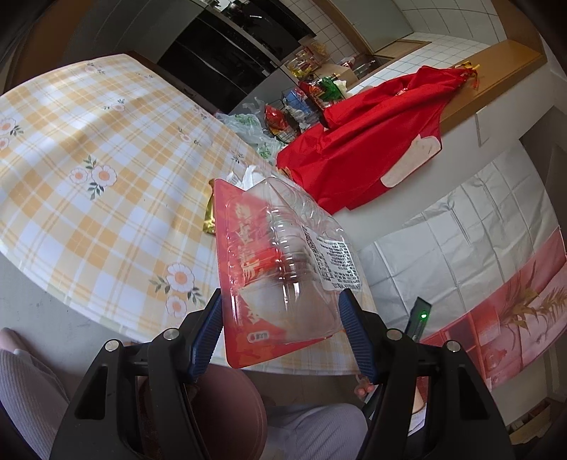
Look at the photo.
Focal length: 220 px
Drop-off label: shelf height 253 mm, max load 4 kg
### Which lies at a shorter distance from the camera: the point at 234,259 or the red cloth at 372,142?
The closer one is the point at 234,259.

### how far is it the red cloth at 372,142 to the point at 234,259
0.689 meters or so.

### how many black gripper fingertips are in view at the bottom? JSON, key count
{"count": 2}

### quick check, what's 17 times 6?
17 times 6 is 102.

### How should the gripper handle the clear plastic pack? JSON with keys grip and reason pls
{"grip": "gentle", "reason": "thin plastic can crush or crease"}

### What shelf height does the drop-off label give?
The label gives a shelf height of 253 mm.

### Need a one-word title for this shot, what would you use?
Grasping

